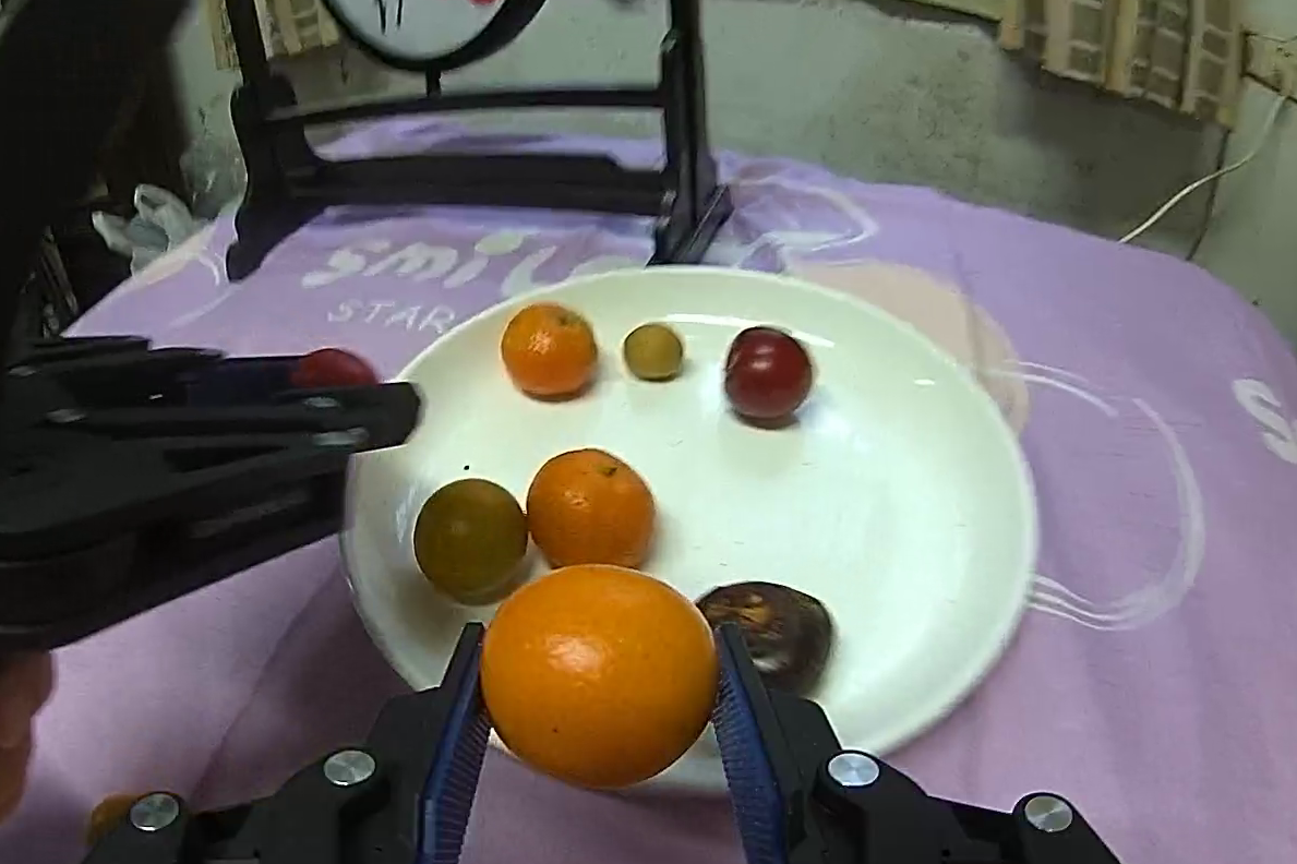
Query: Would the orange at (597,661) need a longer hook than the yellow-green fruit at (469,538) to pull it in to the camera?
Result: no
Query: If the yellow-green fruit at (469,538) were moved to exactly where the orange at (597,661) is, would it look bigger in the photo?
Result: yes
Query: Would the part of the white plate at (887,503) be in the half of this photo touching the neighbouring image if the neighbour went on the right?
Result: yes
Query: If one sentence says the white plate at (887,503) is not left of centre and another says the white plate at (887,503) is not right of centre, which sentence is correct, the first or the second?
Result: the first
